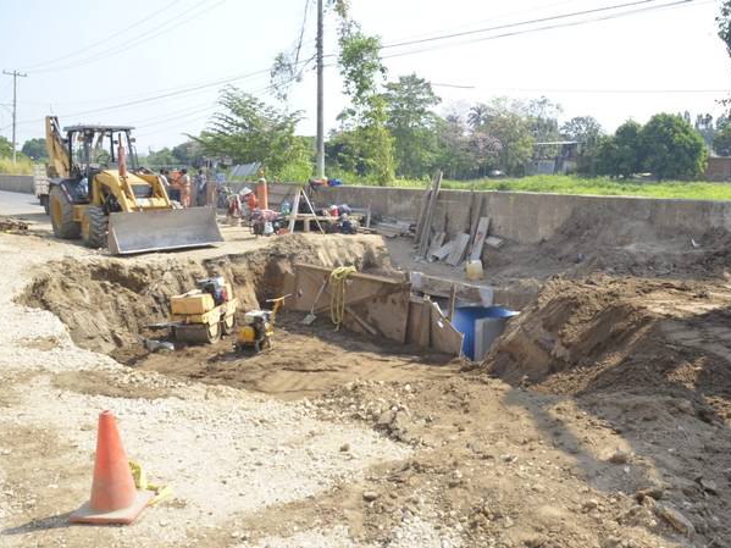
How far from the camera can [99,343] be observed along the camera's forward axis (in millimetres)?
10012

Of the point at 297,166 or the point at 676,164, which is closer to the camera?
the point at 297,166

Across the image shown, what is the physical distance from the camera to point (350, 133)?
26355mm

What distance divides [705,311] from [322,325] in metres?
7.09

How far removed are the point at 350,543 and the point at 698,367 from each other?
3.77 m

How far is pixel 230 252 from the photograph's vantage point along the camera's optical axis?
13341 mm

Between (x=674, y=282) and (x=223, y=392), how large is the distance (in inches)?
243

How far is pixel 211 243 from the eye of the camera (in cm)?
1367

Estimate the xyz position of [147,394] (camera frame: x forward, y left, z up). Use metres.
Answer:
(6.46, 2.06, -1.14)

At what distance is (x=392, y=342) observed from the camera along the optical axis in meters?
11.8

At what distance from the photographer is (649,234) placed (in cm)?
1332

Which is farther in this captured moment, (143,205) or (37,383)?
(143,205)

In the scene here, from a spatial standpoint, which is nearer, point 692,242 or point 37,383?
point 37,383

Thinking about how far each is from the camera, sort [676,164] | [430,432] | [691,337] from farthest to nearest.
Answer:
[676,164] > [691,337] > [430,432]

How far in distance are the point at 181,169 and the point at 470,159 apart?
94.0 feet

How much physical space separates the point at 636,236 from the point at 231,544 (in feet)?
38.9

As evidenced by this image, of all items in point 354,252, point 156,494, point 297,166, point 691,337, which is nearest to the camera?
point 156,494

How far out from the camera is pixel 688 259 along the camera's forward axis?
1183cm

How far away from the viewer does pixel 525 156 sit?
165ft

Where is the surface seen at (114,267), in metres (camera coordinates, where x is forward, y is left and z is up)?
(11.47, 4.21, 0.10)

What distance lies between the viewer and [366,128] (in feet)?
84.1

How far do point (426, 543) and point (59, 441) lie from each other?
2.99 meters

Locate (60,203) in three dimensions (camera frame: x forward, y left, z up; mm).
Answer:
(14474, 6428, 1494)
